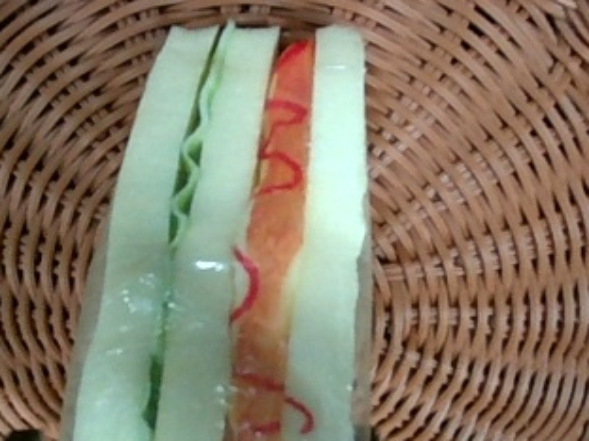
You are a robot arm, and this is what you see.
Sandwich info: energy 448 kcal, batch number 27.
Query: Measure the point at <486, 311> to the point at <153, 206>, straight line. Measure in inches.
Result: Best guess: 4.1 in.
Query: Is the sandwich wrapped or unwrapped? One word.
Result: Wrapped
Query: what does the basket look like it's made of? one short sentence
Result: It looks like woven wicker or rattan, possibly a plastic imitation.
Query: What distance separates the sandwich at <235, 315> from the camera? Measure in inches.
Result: About 5.3 in.
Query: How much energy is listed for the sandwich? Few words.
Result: 448 kcal
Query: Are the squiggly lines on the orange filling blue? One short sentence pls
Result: No, the squiggly lines are red.
